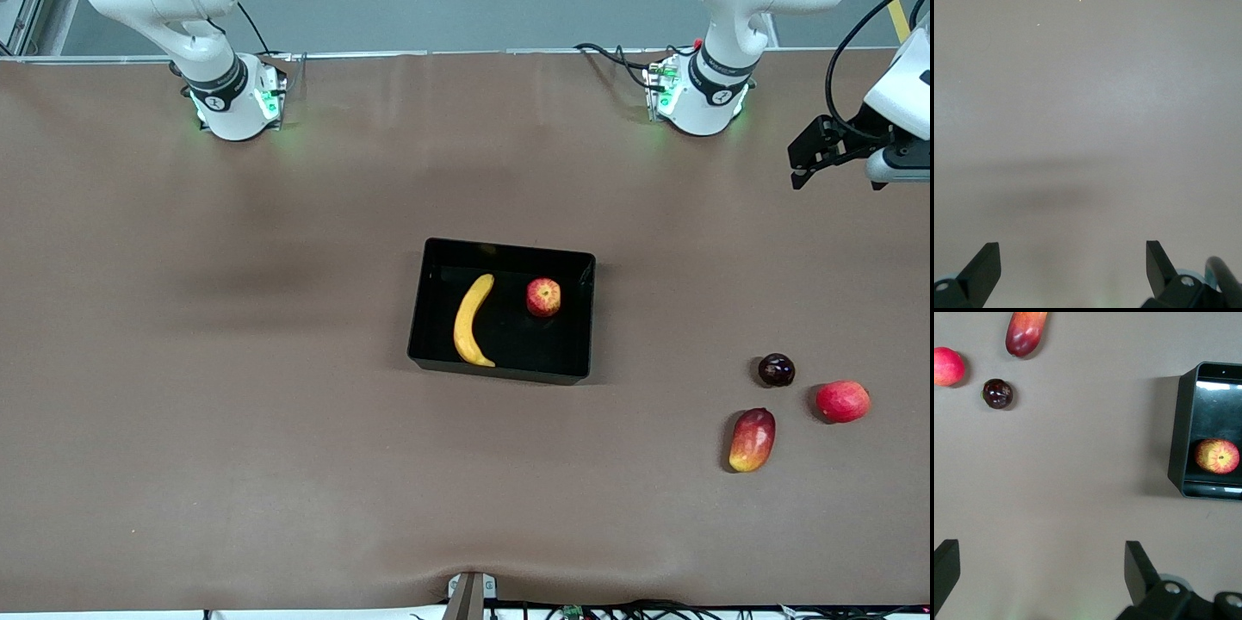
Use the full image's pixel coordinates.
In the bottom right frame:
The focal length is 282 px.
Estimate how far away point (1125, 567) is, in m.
0.147
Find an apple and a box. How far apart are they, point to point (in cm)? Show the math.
Apple: at (1217, 455), depth ≈ 52.8 cm
Box: at (1177, 447), depth ≈ 55.3 cm
Difference in the image plane ≈ 6.8 cm
Depth difference = 55.3 - 52.8 = 2.5 cm
Straight-line distance = √(difference in the image plane² + depth difference²) = √(6.8² + 2.5²) = 7.2 cm
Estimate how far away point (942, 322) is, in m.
0.584
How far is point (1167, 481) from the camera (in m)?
0.608
